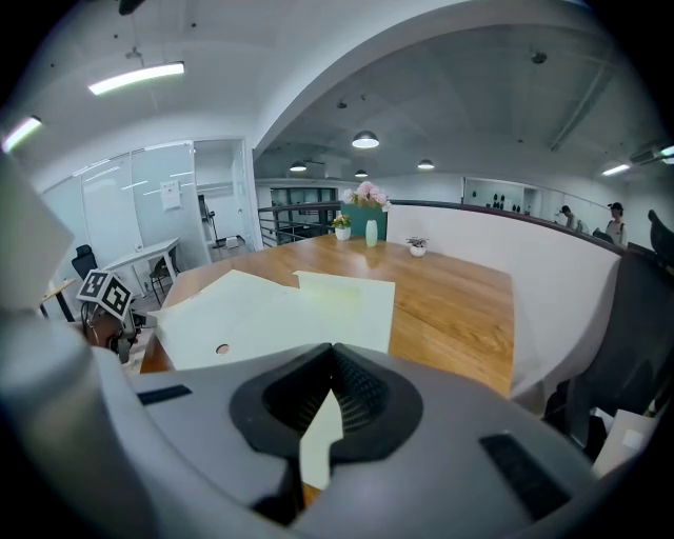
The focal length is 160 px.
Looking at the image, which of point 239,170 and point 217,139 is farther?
point 239,170

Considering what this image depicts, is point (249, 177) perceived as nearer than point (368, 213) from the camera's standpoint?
No

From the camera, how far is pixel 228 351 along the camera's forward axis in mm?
228

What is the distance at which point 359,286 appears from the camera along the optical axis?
0.975ft

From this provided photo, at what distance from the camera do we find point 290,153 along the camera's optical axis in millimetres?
4543

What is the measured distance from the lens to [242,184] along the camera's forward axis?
8.762 ft

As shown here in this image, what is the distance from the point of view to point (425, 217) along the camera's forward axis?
0.633 meters

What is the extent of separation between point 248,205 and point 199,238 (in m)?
1.071

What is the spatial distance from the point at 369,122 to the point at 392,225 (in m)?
4.308

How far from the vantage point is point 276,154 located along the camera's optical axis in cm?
440.9

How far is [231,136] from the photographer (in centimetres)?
202.1

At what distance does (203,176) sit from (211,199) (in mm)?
763

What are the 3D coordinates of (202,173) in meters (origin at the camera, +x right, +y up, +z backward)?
(-3.831, 2.714, -3.405)

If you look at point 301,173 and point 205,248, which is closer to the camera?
point 205,248

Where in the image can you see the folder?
(274, 316)

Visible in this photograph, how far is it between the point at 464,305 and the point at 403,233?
50.5 centimetres

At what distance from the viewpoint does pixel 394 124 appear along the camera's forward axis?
319.7 centimetres

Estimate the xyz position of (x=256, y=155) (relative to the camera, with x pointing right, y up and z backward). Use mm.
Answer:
(-1597, 2266, -2646)
